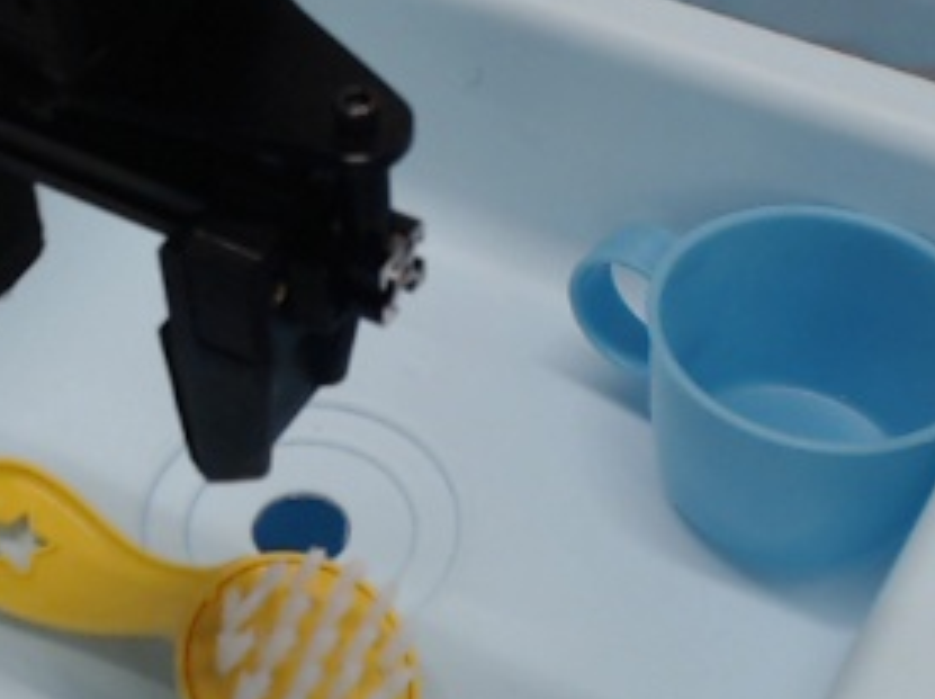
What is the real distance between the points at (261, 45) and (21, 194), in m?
0.08
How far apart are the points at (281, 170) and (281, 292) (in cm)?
1.5
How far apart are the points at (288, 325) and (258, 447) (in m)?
0.02
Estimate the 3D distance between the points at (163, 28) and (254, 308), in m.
0.04
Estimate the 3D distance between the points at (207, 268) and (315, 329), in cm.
4.1
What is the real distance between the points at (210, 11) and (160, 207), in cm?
2.6
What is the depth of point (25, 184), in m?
0.30
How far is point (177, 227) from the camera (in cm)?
24.6
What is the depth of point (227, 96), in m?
0.23
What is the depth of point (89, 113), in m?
0.26
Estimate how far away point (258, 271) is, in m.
0.24
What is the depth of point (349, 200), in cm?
23.7
